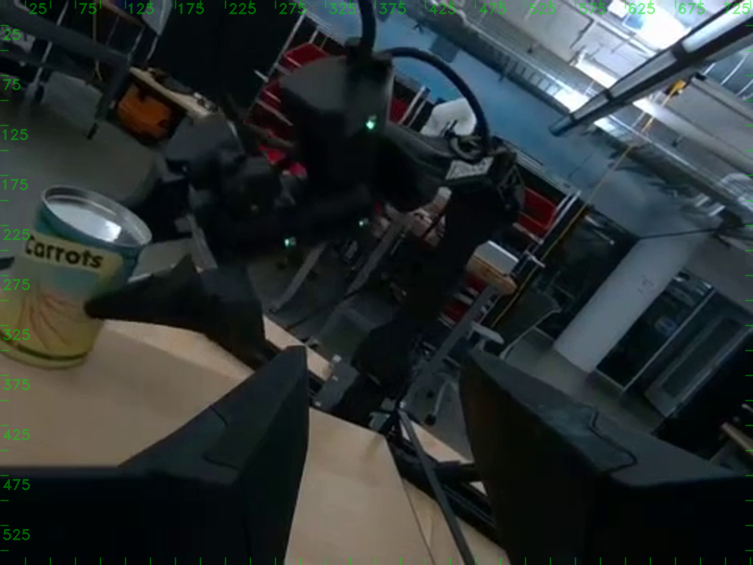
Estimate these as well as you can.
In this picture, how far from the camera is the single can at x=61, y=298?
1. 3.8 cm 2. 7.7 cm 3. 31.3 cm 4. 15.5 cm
3. 31.3 cm

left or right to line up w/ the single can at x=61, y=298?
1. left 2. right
1. left

